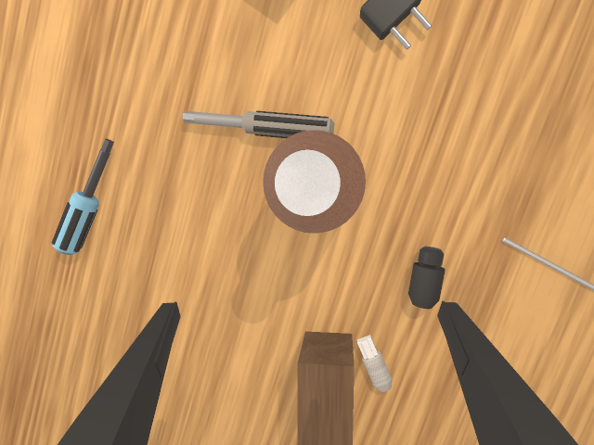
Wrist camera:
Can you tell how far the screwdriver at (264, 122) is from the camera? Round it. around 11 in
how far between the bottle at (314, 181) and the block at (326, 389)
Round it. around 6 in
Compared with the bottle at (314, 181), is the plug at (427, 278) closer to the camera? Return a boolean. false
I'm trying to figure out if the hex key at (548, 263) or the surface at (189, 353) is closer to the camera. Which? the hex key at (548, 263)
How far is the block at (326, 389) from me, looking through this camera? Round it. around 10 in
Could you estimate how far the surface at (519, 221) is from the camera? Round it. around 11 in
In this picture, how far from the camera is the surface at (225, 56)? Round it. around 12 in
